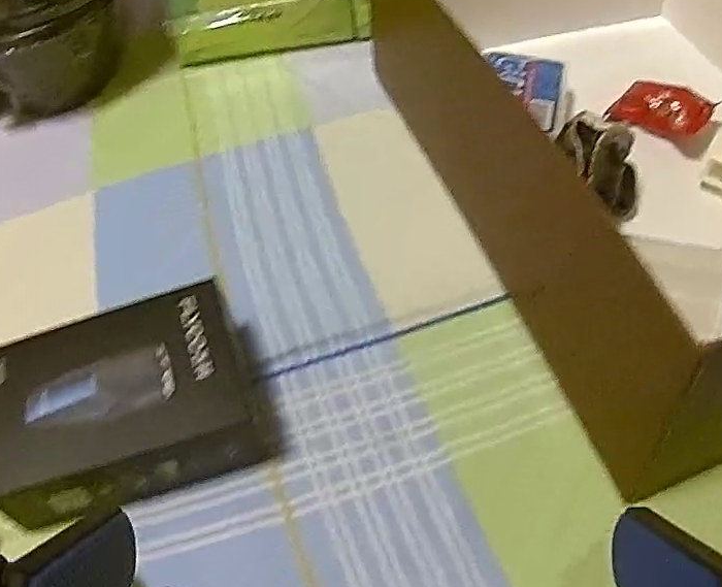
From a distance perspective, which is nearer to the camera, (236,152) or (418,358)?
(418,358)

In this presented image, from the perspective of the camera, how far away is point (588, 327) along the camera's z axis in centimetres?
30.5

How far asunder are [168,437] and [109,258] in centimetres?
16.2

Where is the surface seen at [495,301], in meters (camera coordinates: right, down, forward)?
(0.070, 0.004, 0.395)

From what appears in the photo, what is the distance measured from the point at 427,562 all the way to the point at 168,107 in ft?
1.192

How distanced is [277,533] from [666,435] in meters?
0.168

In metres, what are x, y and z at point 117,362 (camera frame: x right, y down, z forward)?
(-0.109, 0.030, 0.330)

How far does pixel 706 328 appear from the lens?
1.157ft

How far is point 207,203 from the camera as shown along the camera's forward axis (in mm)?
456

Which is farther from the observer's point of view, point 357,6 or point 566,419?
point 357,6

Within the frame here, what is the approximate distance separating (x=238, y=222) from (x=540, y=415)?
20.6 centimetres

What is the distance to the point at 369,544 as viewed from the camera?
314 mm

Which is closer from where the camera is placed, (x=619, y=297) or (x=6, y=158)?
(x=619, y=297)

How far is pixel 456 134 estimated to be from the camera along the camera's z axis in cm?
39.7

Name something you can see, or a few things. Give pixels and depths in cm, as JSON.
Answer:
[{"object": "brown sorting box", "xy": [546, 292], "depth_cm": 33.8}, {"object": "checked tabletop", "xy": [391, 416], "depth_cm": 35.6}, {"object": "black carton", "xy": [123, 400], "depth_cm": 31.9}]

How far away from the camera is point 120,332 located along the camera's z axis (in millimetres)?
339

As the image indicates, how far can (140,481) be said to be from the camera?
1.056 ft

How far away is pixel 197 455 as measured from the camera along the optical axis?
32.1 centimetres
